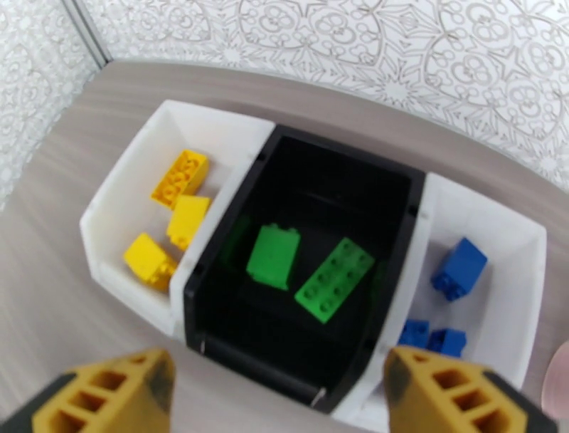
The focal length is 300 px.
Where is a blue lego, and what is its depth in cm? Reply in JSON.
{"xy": [455, 278], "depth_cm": 19.9}
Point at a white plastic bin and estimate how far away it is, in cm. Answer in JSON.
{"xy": [121, 211], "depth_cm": 24.4}
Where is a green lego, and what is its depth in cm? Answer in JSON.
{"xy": [336, 277], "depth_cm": 22.5}
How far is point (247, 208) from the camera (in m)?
0.204
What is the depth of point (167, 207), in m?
0.268
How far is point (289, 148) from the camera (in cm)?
22.8
